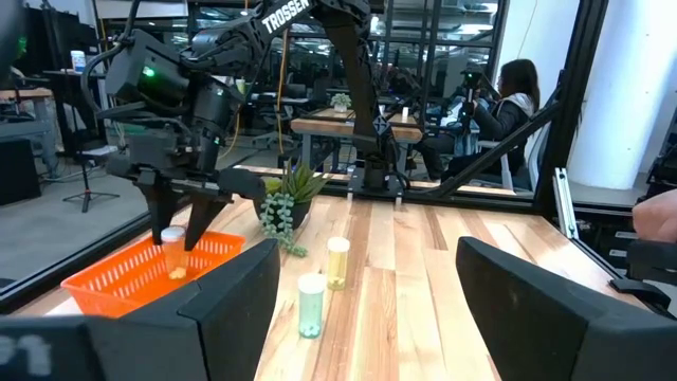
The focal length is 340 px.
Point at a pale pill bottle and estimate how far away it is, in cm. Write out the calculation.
Location: (336, 243)
Endpoints: (338, 237), (338, 289)
Span in the image = 289 − 237 = 52 px
Real span ≈ 6.9 cm
Distance from the camera = focal length × real span / span in the image = 340 × 6.9 / 52 = 45.1 cm
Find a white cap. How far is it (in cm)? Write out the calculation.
Location: (311, 280)
Endpoints: (298, 283), (325, 283)
Span in the image = 325 − 298 = 27 px
Real span ≈ 2.6 cm
Distance from the camera = focal length × real span / span in the image = 340 × 2.6 / 27 = 32.7 cm
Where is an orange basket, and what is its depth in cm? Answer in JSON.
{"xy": [125, 280], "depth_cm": 38.2}
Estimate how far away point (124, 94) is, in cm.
35.1
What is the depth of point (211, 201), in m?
0.410
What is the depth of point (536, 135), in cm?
73.7
